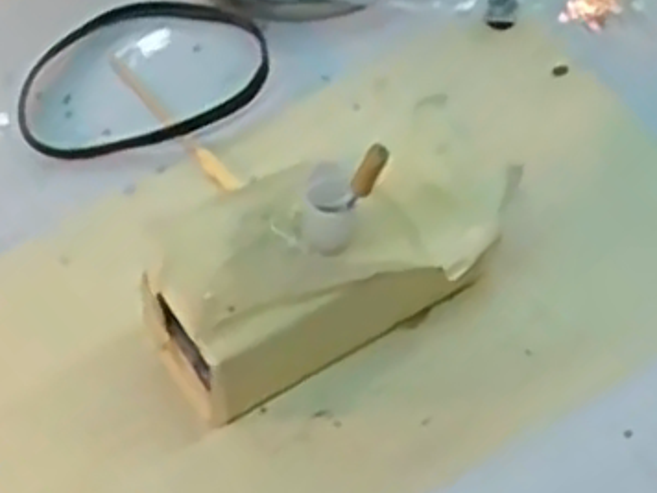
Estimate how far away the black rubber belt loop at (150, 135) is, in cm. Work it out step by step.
Endpoints: (17, 106), (267, 44)
Actual size ~ 7.0 cm
Size in the image = sqrt((267 - 17)**2 + (106 - 44)**2) = 258 px
Focal length ~ 1140 px
Distance = focal length * actual size / size in the image = 1140 * 7.0 / 258 = 30.9 cm
